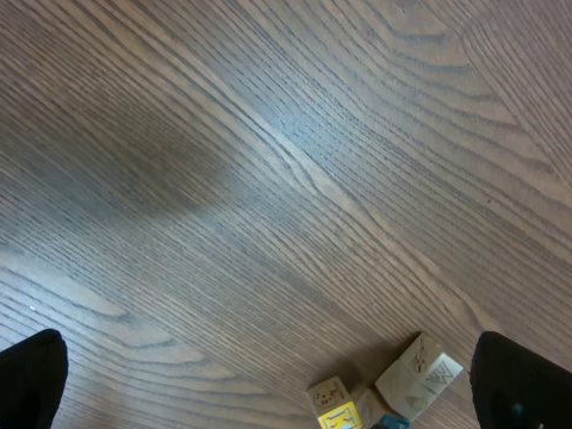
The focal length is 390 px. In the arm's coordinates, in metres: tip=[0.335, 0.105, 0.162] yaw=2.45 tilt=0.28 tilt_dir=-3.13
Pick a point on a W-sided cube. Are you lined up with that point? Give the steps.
W-sided cube: at (424, 370)
Spot straight below the gripper: (208, 196)
Offset right in the image ≈ 0.162 m
Offset up in the image ≈ -0.140 m
Image right, in the arm's axes = (cos(yaw), sin(yaw)) = (cos(2.45), sin(2.45)) = (-0.770, 0.638)
Image up, in the arm's axes = (-sin(yaw), cos(yaw)) = (-0.638, -0.770)
Move = offset right × image right + offset up × image up = 0.162 × (-0.770, 0.638) + (-0.140) × (-0.638, -0.770) = (-0.035, 0.211) m
New position = tip + move = (0.335, 0.105) + (-0.035, 0.211) = (0.300, 0.316) m
Distance to move = √((-0.035)² + 0.211²) = 0.214 m
Lined up (within 0.02 m)? 0.214 ≥ 0.02, so no
